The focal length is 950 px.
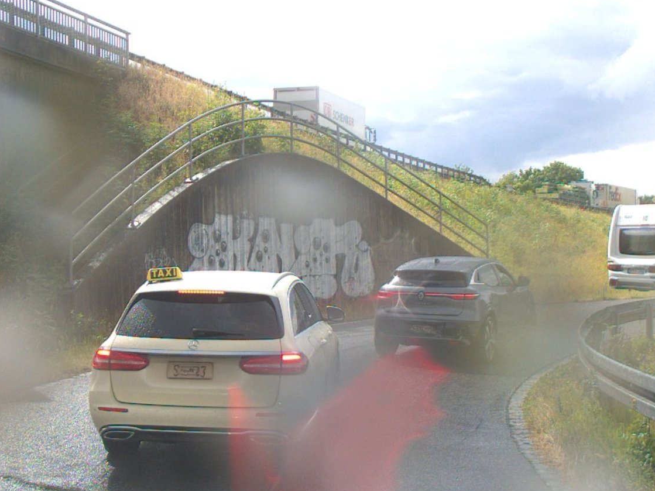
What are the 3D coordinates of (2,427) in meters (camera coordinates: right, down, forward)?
(-3.19, 1.70, 9.01)

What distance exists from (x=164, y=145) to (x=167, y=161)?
232 centimetres

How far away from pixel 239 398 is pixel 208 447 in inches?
21.5

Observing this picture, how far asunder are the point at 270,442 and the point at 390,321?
7.74 meters

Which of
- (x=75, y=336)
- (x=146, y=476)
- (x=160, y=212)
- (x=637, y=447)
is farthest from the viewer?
(x=160, y=212)

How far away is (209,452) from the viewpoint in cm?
763

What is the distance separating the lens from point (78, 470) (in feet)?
21.8

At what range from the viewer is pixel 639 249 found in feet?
82.0

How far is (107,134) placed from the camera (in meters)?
22.9

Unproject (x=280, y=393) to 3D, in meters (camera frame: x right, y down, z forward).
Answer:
(-0.34, 1.01, 6.75)

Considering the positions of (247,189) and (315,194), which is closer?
(247,189)

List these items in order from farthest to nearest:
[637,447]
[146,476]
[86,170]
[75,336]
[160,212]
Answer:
[86,170]
[160,212]
[75,336]
[637,447]
[146,476]

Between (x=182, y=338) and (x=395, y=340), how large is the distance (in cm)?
785

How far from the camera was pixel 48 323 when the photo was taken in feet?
53.4

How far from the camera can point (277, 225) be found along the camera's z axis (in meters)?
22.4

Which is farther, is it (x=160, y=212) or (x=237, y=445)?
(x=160, y=212)

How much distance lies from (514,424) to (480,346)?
446cm

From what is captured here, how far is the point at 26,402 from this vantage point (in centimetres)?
1032

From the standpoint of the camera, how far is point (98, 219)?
716 inches

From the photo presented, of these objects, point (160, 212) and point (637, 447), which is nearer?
point (637, 447)

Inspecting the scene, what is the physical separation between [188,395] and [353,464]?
5.09 feet

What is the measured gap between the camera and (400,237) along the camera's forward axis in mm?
25840

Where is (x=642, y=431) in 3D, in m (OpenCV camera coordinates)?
(2.49, 1.41, 7.71)
